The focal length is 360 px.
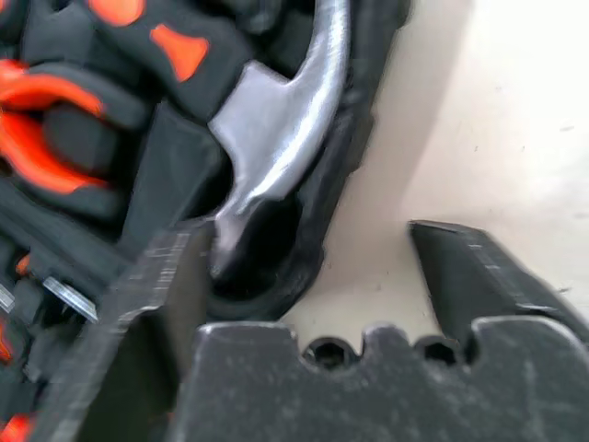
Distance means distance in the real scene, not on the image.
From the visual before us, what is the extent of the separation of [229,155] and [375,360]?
73mm

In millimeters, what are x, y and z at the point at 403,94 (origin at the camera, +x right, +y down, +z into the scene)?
(33, -37, 110)

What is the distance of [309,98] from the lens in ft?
0.308

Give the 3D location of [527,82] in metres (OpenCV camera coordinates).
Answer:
(0.062, -0.036, 0.097)

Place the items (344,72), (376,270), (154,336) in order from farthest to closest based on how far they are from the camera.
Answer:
(376,270) > (344,72) > (154,336)

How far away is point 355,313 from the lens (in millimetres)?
115

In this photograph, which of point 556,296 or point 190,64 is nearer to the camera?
point 556,296

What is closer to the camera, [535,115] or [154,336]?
[154,336]

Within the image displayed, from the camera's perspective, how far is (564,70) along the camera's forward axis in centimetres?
9.4

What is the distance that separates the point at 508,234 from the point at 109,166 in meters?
0.125

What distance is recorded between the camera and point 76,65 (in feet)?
0.385

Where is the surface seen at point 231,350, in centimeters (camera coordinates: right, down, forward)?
(-0.9, 2.0, 5.4)

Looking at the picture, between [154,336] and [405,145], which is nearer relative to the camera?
[154,336]

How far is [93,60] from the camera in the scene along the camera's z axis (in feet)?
0.381

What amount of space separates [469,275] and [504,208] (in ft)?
0.109

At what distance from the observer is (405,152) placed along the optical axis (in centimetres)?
10.9

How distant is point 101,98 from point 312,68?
68mm

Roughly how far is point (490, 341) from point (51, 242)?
5.53 inches

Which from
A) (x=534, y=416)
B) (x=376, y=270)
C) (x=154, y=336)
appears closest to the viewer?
(x=534, y=416)

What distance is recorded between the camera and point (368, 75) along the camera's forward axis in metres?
0.092

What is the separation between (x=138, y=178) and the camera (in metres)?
0.122

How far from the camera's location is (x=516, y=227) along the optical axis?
0.098 m

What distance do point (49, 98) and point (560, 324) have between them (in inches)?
5.95
